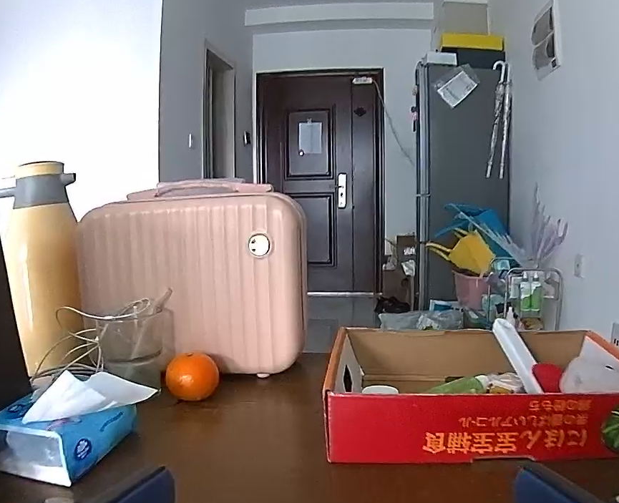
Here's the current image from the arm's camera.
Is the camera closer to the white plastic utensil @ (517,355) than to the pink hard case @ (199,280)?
Yes

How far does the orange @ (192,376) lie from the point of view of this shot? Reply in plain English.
The orange @ (192,376) appears at a camera distance of 60.2 cm.

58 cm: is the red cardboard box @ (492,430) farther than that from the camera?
No

